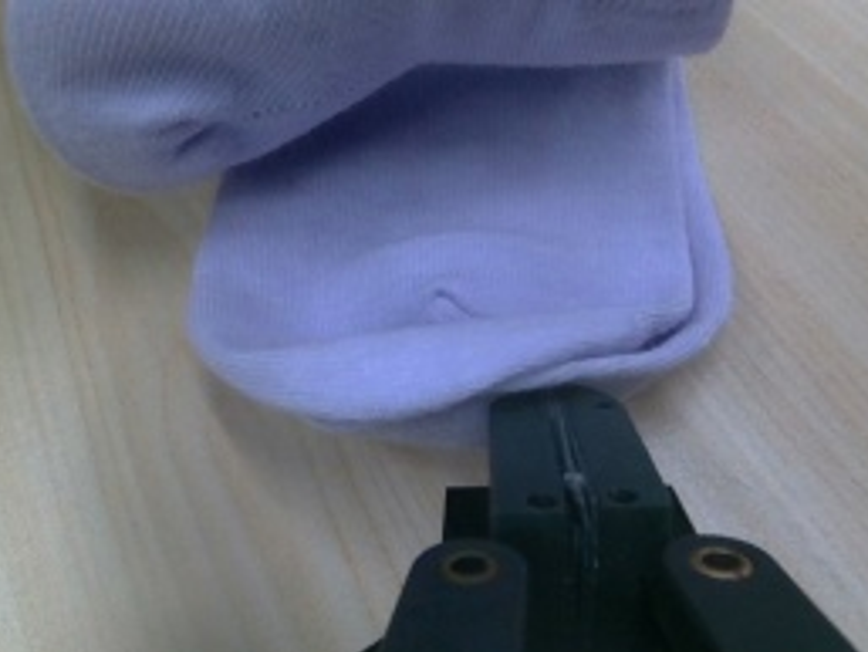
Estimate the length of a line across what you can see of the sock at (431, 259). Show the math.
True size ≈ 8.0 cm
Endpoints: (191, 321), (708, 189)
Size in the image = √((708 − 191)² + (321 − 189)²) = 534 px
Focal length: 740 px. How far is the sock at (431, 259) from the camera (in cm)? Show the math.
Distance from the camera = focal length × true size / size in the image = 740 × 8.0 / 534 = 11.1 cm
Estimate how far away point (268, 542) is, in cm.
11.3
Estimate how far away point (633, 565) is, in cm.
7.2
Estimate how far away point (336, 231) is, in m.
0.114
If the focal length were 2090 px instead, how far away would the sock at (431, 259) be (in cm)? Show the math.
Distance from the camera = focal length × true size / size in the image = 2090 × 8.0 / 534 = 31.3 cm
